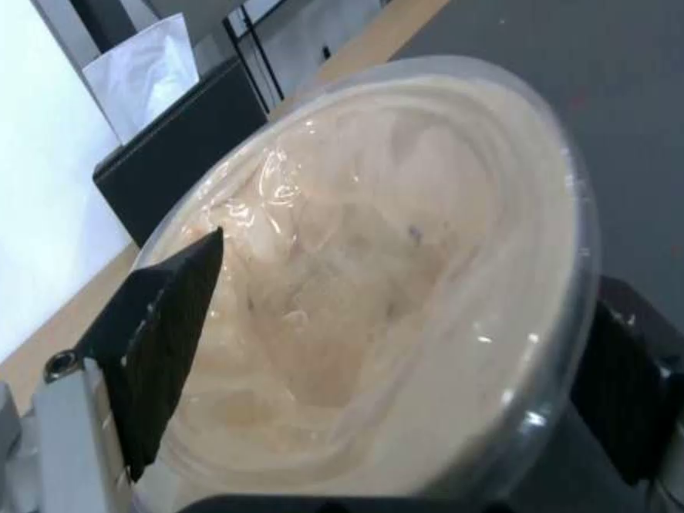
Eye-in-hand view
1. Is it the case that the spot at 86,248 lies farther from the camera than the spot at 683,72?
Yes
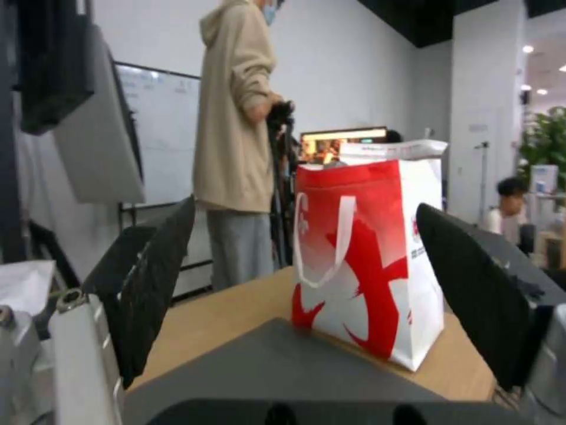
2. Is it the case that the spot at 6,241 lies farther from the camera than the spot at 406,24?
No
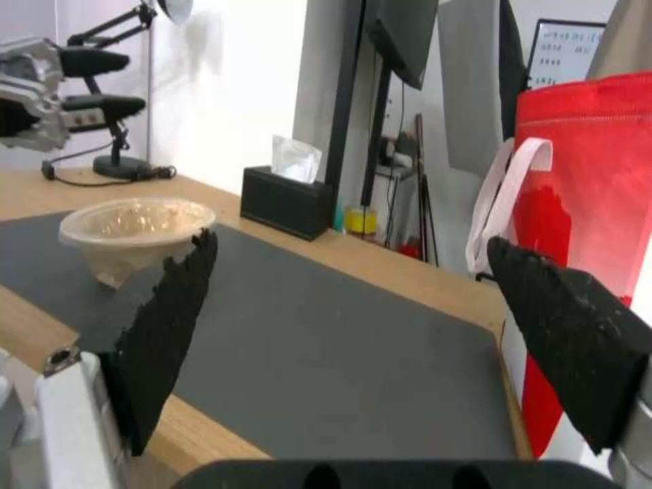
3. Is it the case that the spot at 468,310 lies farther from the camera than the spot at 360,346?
Yes
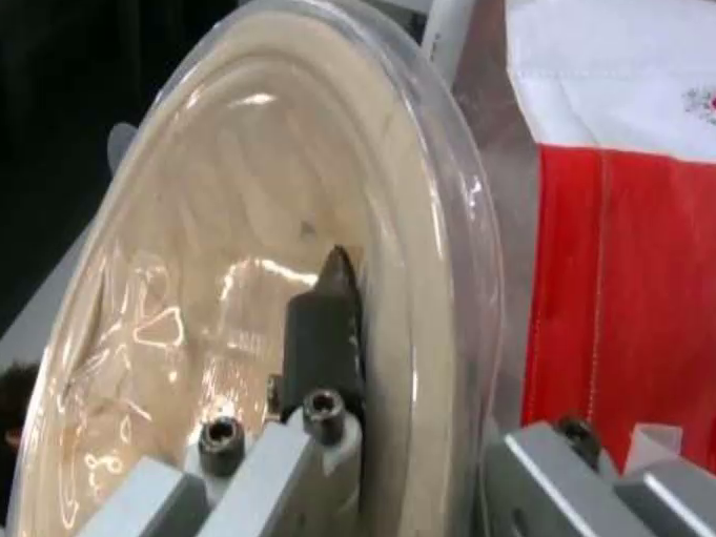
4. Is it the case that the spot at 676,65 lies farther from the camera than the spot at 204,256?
Yes
